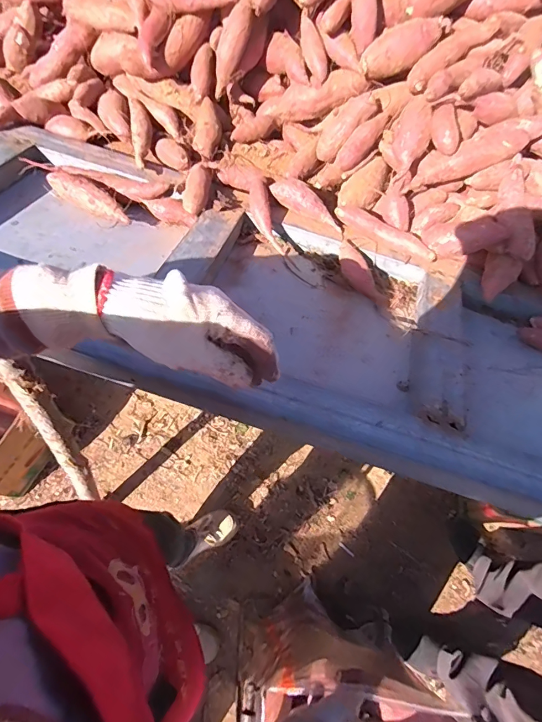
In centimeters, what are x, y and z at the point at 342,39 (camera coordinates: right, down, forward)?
(11.6, -52.3, 67.1)

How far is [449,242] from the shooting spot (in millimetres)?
611

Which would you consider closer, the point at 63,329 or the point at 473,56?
the point at 63,329

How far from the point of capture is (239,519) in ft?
4.10

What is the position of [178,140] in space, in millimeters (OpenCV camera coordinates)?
(-161, -387, 723)

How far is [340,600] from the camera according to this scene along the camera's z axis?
1161 mm

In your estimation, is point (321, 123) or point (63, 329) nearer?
point (63, 329)

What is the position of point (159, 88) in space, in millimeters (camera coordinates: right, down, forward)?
(-196, -478, 723)

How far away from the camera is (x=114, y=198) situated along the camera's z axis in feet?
1.94

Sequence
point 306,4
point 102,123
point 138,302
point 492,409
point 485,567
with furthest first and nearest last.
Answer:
point 485,567, point 102,123, point 306,4, point 492,409, point 138,302

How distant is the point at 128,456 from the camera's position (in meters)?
1.36

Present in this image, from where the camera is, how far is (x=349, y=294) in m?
0.62

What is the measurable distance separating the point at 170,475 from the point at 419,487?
776 millimetres

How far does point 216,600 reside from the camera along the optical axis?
115.5 cm

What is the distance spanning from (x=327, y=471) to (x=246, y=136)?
973 millimetres

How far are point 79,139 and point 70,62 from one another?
17.0 centimetres

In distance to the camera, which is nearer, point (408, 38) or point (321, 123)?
point (408, 38)

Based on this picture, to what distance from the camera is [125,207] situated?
0.60 meters

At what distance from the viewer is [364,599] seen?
3.817ft

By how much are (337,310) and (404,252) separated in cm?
14.9

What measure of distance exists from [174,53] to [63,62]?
20.5 cm

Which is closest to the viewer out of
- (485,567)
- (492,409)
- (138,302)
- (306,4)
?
(138,302)

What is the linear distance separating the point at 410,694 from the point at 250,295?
0.60m
